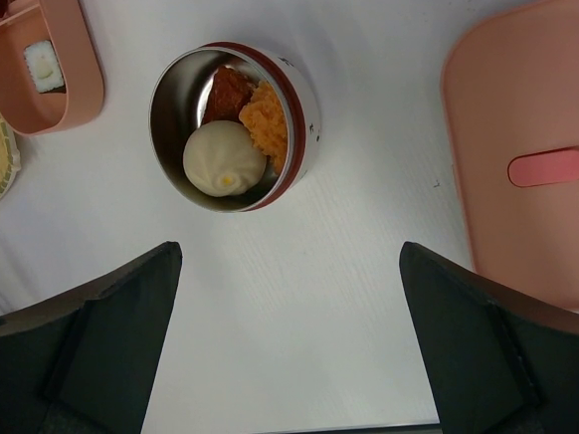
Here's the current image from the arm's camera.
> From which side should air be blown at the round bowl at (180, 98) to move it away from the photo's middle, right or left?
(a) left (b) right
(b) right
> Nudging the round bowl at (180, 98) so it sits nearer the image's vertical centre line means moving it which way, left or right?
(a) right (b) left
(a) right
